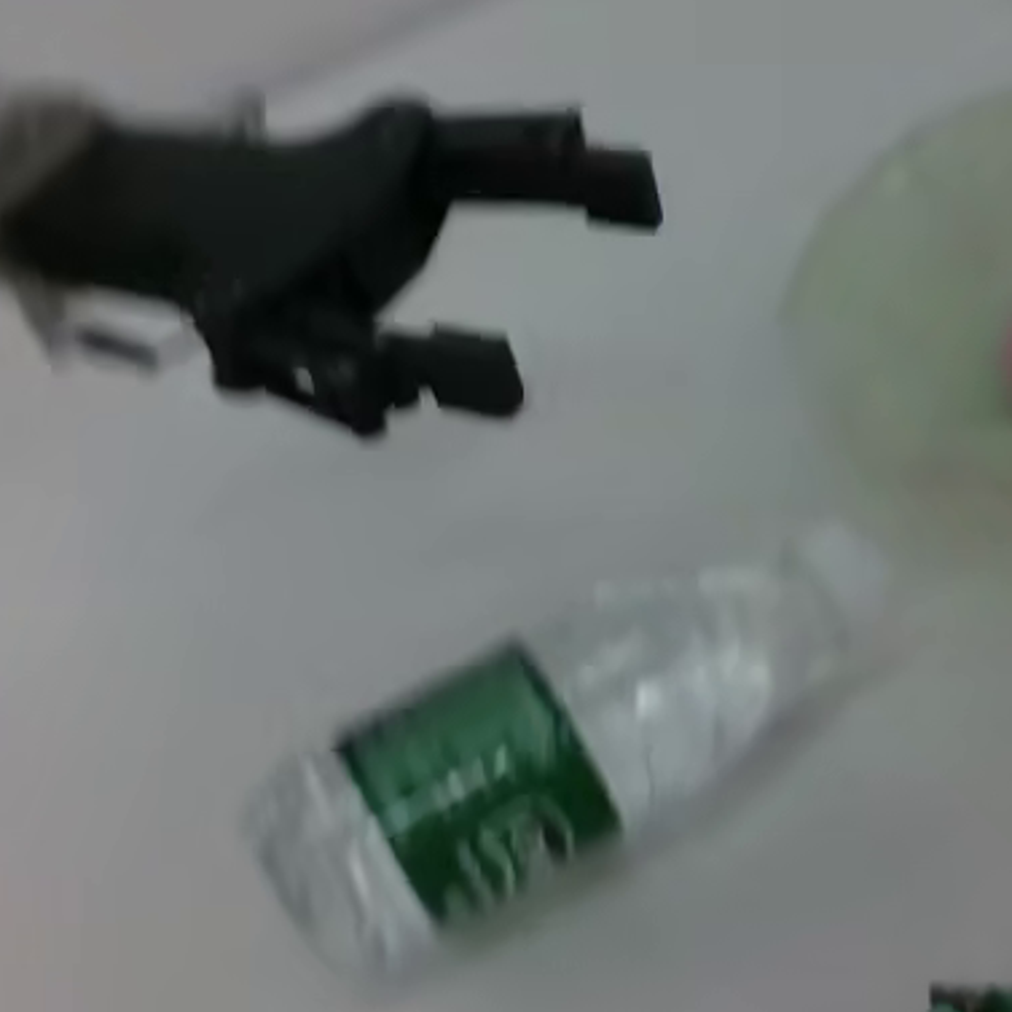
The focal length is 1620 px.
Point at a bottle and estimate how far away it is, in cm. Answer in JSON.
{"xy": [573, 739], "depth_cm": 39.9}
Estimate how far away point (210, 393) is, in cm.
63.9
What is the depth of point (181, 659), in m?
0.526
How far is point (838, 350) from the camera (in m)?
0.521
